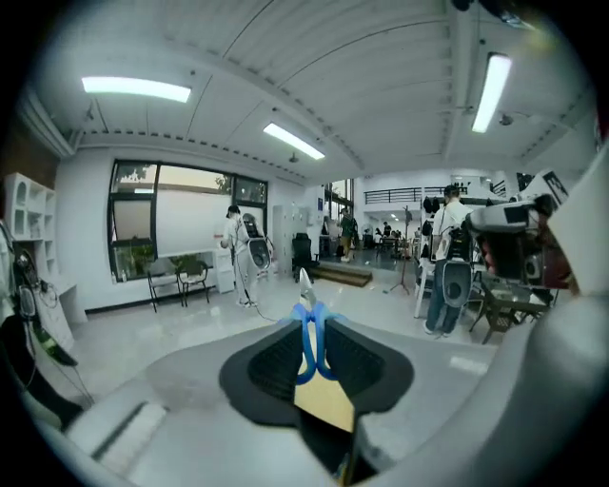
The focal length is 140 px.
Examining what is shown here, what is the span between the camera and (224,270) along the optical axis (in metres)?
2.430

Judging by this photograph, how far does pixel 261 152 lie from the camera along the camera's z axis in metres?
2.652

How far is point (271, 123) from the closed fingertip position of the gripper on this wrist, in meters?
2.108

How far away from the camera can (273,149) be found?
258.3 cm

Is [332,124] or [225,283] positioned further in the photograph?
[225,283]

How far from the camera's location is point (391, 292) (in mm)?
2498

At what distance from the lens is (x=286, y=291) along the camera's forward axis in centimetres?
270.1

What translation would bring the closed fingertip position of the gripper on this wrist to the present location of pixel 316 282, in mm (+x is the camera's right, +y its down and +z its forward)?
(149, 725, 3094)

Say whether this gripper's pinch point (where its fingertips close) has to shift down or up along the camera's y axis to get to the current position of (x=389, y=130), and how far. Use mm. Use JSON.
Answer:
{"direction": "up", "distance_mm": 1964}

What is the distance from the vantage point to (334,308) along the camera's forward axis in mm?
2057

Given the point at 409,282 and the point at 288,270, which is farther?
the point at 288,270

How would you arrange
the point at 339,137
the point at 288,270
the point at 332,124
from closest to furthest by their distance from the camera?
the point at 332,124 → the point at 339,137 → the point at 288,270

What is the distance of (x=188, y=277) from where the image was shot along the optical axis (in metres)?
2.060

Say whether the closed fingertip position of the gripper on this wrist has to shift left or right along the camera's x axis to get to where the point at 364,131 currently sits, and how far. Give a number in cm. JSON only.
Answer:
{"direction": "right", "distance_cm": 91.0}

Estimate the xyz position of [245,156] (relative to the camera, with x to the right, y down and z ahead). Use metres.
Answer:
(-1.419, -2.050, 2.745)

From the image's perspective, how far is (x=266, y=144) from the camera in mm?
2364

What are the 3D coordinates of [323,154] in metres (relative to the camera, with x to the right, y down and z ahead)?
(0.232, -1.599, 2.199)

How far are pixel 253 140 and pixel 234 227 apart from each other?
5.697 feet

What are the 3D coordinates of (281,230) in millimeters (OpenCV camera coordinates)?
(-679, -413, 3395)

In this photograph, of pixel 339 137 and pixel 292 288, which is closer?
pixel 339 137

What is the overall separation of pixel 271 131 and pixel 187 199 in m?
2.146

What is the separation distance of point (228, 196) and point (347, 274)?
336.9 cm

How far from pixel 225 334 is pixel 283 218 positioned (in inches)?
103.11

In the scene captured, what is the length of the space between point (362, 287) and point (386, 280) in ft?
2.381

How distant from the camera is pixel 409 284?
8.653 ft

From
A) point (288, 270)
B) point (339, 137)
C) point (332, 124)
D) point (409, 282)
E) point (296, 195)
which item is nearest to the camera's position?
point (332, 124)

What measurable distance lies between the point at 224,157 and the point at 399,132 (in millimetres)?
3290
